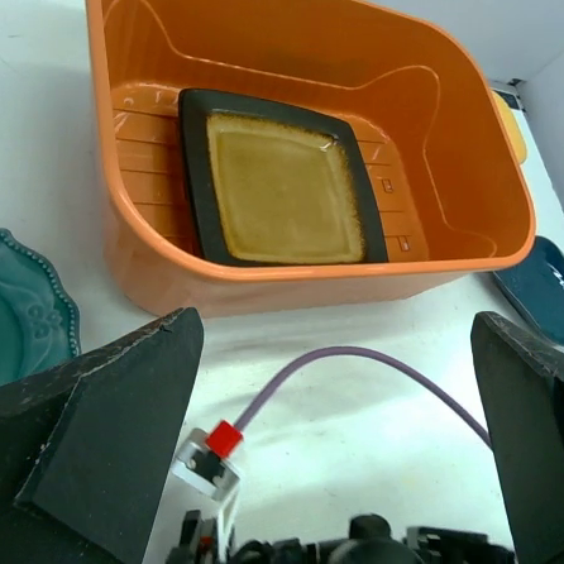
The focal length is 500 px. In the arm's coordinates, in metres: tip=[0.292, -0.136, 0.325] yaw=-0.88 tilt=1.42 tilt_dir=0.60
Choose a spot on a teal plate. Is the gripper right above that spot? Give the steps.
Teal plate: at (17, 316)
Going straight down, the gripper lands at: (134, 451)
Offset right in the picture: about -0.102 m
Offset up in the picture: about 0.084 m
Picture right, in the arm's axes = (cos(yaw), sin(yaw)) = (cos(-0.88), sin(-0.88)) = (0.637, -0.771)
Picture up, in the arm's axes = (-sin(yaw), cos(yaw)) = (0.771, 0.637)
Move = offset right * picture right + offset up * picture up = -0.102 * (0.637, -0.771) + 0.084 * (0.771, 0.637) = (0.000, 0.132) m
New position = tip + move = (0.292, -0.136) + (0.000, 0.132) = (0.292, -0.004) m
Distance to move = sqrt(0.000^2 + 0.132^2) = 0.132 m
Lined up (within 0.02 m)? 0.132 >= 0.02, so no
